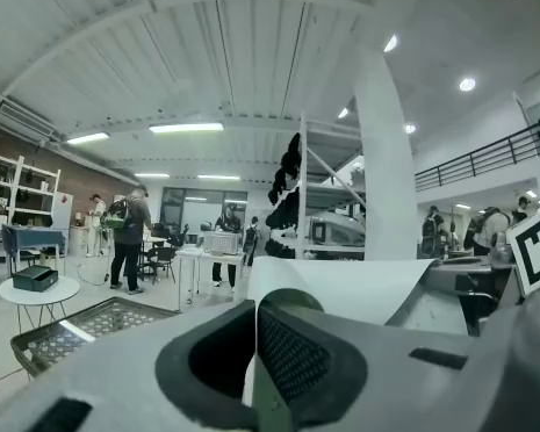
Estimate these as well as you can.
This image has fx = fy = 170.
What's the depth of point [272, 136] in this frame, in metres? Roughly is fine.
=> 3.2 metres
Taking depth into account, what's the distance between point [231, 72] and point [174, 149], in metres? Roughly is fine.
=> 2.8 metres
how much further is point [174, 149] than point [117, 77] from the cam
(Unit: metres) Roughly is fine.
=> 2.3 metres
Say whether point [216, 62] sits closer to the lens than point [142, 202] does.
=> Yes
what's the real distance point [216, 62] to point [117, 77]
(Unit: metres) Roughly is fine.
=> 1.4 metres
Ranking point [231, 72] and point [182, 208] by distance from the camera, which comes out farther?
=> Point [182, 208]
